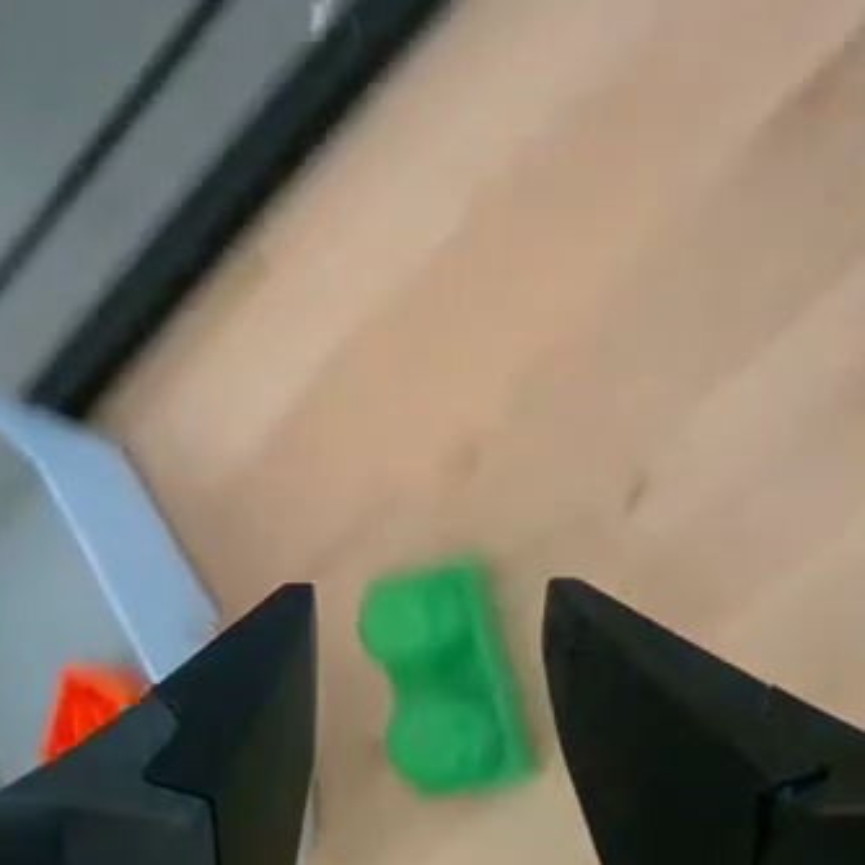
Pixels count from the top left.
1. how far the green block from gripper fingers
My estimate: 0.120 m.
